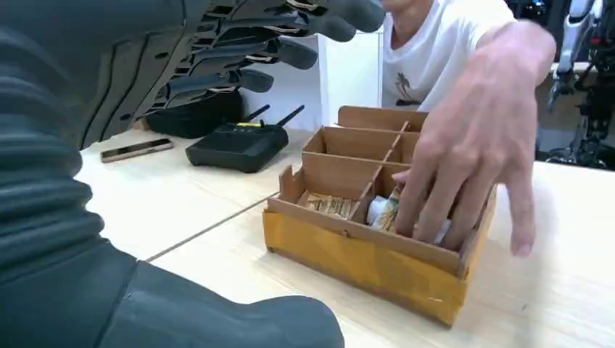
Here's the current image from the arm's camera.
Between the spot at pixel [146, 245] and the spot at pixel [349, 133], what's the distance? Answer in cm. Best guess: 27.9cm.
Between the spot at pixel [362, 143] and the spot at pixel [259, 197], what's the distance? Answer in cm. Best guess: 20.5cm.
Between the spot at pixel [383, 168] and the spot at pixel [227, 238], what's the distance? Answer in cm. Best guess: 20.7cm.
